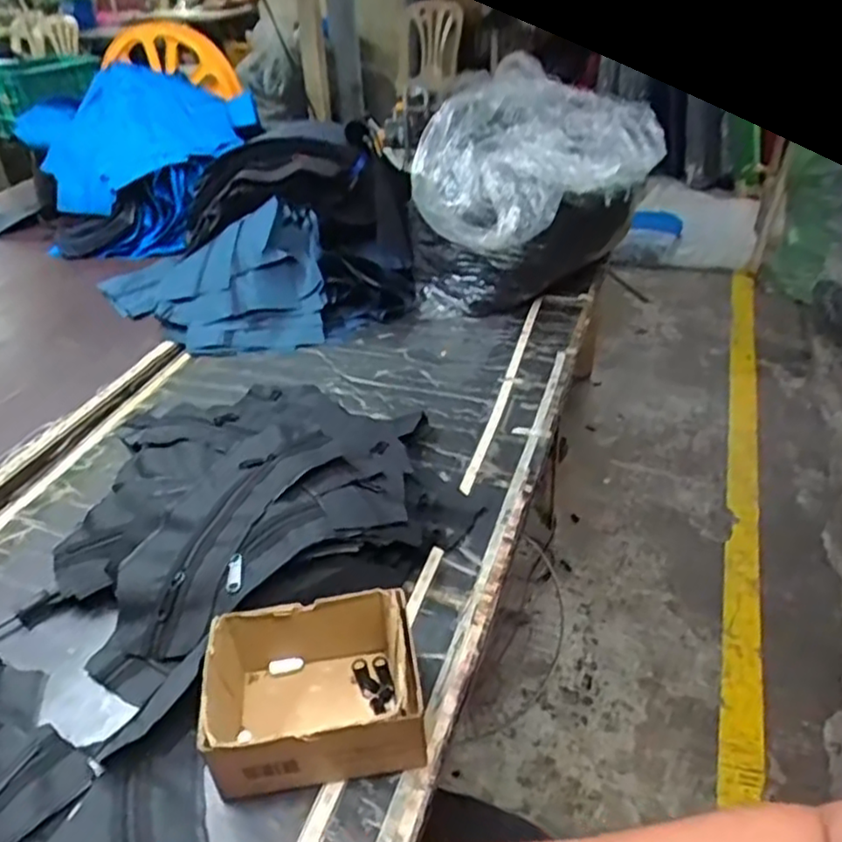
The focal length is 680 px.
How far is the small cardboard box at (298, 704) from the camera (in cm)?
55.6
